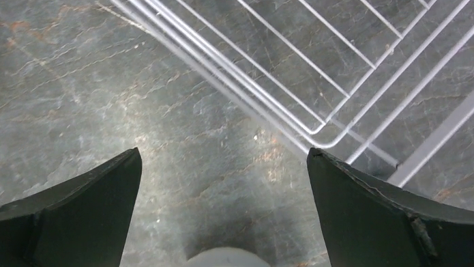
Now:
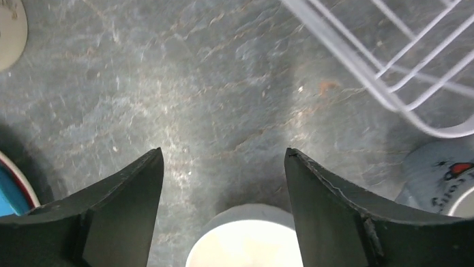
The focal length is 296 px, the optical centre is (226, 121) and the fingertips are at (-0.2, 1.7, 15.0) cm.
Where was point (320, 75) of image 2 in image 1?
[271, 125]
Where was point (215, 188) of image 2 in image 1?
[183, 233]
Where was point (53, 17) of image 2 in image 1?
[11, 82]
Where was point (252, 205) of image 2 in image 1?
[220, 249]
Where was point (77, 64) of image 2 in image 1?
[38, 126]
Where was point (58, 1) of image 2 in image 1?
[15, 67]
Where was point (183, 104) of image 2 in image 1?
[147, 158]
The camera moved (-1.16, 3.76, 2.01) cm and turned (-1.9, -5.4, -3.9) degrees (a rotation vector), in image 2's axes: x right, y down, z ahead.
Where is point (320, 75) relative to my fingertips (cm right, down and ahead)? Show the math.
Same point in image 1: (271, 125)
Lens distortion: small
Corrected for the turn = (271, 125) rotated by (1.9, 5.4, 3.9) degrees = (300, 119)
Disparity in y = 119 - 75 = 44 px
Pixels from centre = 119 - 121 = -2 px
Depth = (focal length * move down - pixels from centre * move ahead) / disparity = (296 * 3.76 - (-2) * 2.01) / 44 = (1112.96 - (-4.02)) / 44 = 1116.98 / 44 = 25.4 cm
Right of the camera = (x - centre x) * depth / focal length = (320 - 226) * 25.4 / 296 = 8.1 cm
Down from the camera = (y - centre y) * depth / focal length = (75 - 121) * 25.4 / 296 = -3.9 cm
From the fingertips = (right, down, depth) - fingertips = (8.1, -3.9, 25.4) - (-0.2, 1.7, 15.0) = (8.3, -5.6, 10.4) cm
Would closing now pinch that exact spot? no
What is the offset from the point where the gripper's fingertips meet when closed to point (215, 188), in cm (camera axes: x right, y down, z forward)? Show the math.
Same point in image 1: (183, 233)
Lens distortion: small
Corrected for the turn = (183, 233) rotated by (1.9, 5.4, 3.9) degrees = (205, 219)
Disparity in y = 219 - 188 = 31 px
Pixels from centre = 219 - 121 = 98 px
Depth = (focal length * move down - pixels from centre * move ahead) / disparity = (296 * 3.76 - 98 * 2.01) / 31 = (1112.96 - 196.98) / 31 = 915.98 / 31 = 29.5 cm
Right of the camera = (x - centre x) * depth / focal length = (215 - 226) * 29.5 / 296 = -1.1 cm
Down from the camera = (y - centre y) * depth / focal length = (188 - 121) * 29.5 / 296 = 6.7 cm
From the fingertips = (right, down, depth) - fingertips = (-1.1, 6.7, 29.5) - (-0.2, 1.7, 15.0) = (-0.9, 5.0, 14.5) cm
Would closing now pinch that exact spot? no
